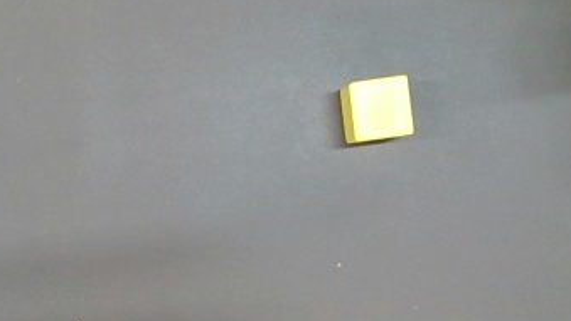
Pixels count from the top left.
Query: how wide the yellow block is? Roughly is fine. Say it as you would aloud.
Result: six centimetres
